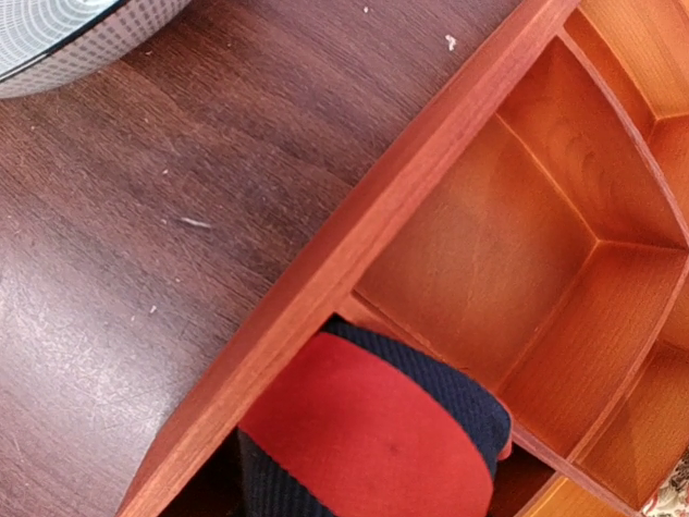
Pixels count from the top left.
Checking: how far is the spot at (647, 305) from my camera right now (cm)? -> About 9.2cm.
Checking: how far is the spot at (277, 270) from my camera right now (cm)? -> About 11.1cm.
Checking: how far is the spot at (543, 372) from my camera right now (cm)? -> About 11.4cm.
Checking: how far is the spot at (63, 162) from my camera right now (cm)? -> About 9.5cm.
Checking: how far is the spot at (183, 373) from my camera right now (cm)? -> About 11.0cm.
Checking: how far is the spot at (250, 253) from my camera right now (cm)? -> About 10.9cm.
